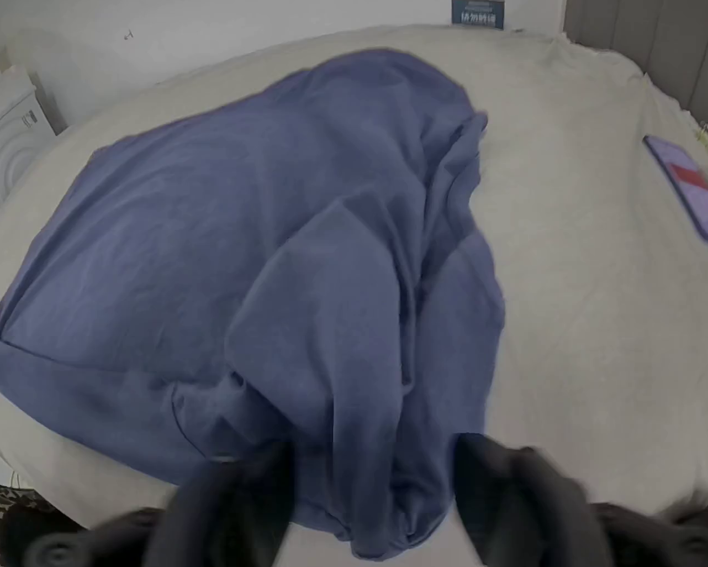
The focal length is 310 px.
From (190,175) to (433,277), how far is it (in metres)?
0.273

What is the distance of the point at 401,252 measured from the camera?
18.3 cm

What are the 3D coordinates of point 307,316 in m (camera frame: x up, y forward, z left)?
(-0.016, 0.154, 0.023)

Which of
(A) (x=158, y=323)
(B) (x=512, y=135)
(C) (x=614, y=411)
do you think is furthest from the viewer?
(B) (x=512, y=135)

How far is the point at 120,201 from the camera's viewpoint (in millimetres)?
308

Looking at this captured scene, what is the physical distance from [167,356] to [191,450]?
2.70 inches

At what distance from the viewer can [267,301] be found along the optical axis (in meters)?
0.163

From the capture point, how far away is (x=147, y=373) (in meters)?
0.184

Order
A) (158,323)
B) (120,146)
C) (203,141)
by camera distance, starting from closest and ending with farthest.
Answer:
(158,323)
(203,141)
(120,146)

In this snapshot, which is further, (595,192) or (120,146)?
(120,146)

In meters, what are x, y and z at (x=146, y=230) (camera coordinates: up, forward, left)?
(0.052, 0.255, 0.197)

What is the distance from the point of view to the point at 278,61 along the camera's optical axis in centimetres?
57.4

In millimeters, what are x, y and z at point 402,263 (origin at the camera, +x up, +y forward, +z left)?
(12, 178, -28)

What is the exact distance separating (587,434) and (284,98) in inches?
17.28

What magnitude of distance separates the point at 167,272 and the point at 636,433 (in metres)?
0.328

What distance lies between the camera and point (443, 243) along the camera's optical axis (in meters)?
0.198

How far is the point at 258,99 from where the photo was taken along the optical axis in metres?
0.384

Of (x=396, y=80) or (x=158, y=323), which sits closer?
(x=158, y=323)

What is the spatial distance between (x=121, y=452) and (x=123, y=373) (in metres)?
0.058

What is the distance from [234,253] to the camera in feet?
0.700

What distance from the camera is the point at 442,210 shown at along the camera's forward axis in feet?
0.686

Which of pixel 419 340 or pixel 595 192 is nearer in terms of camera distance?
pixel 419 340
